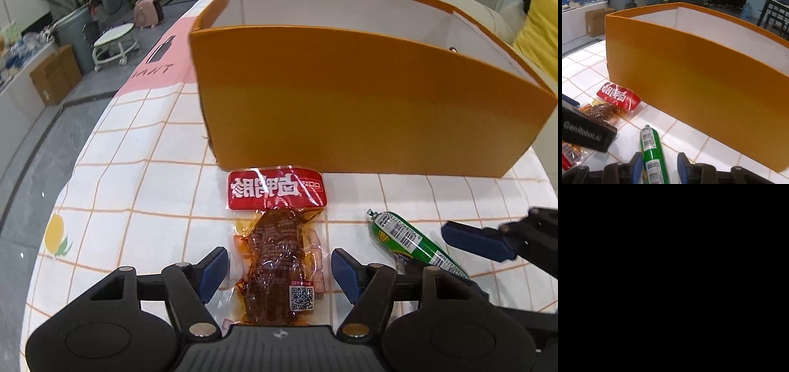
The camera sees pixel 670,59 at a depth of eighteen centimetres.
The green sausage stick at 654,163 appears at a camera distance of twelve centimetres.
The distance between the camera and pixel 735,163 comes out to eighteen centimetres.
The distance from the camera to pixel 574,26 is one hundred thirty-five centimetres.
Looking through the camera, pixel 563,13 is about one hundred seventeen centimetres away.
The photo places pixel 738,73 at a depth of fifteen centimetres.
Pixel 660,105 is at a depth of twenty-two centimetres.
